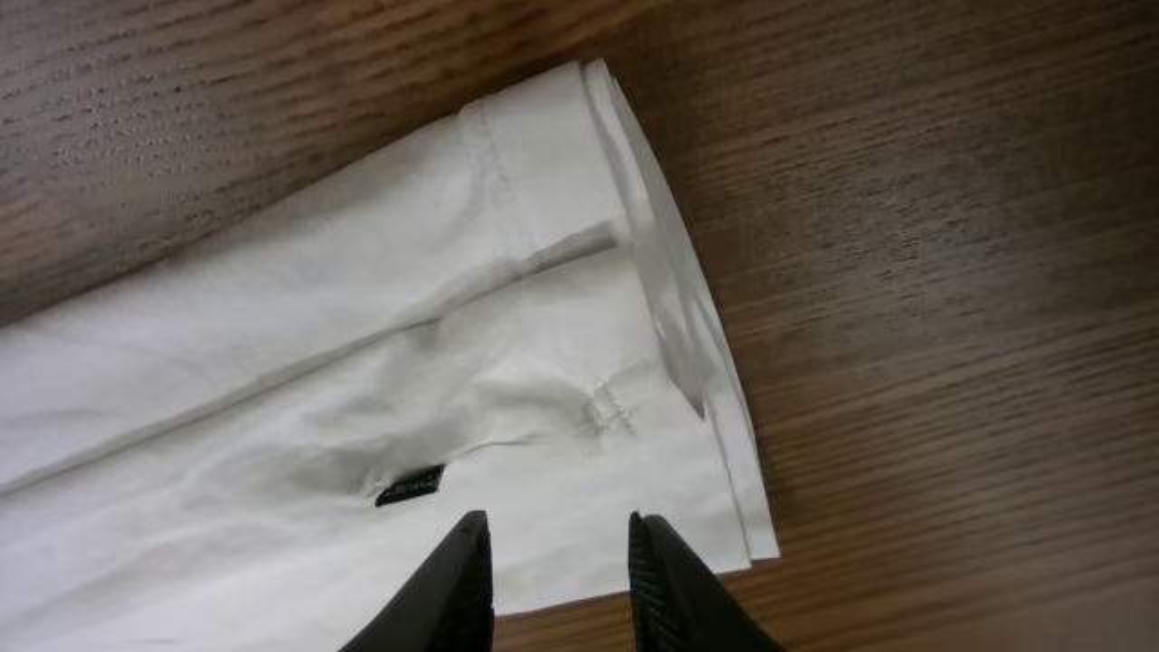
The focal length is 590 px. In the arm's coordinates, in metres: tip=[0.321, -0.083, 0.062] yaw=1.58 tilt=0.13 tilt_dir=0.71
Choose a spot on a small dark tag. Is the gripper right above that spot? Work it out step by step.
Small dark tag: pixel (417, 486)
Spot straight below the gripper: (554, 336)
Gap right in the image ≈ -0.044 m
Gap up in the image ≈ -0.058 m
Image right, in the arm's axes = (cos(yaw), sin(yaw)) = (cos(1.58), sin(1.58)) = (-0.009, 1.000)
Image up, in the arm's axes = (-sin(yaw), cos(yaw)) = (-1.000, -0.009)
Move = gap right × image right + gap up × image up = -0.044 × (-0.009, 1.000) + (-0.058) × (-1.000, -0.009) = (0.058, -0.043) m
Target = tip + move = (0.321, -0.083) + (0.058, -0.043) = (0.379, -0.126) m
Distance to move = √(0.058² + (-0.043)²) = 0.072 m
Lined up (within 0.02 m)? 0.072 ≥ 0.02, so no
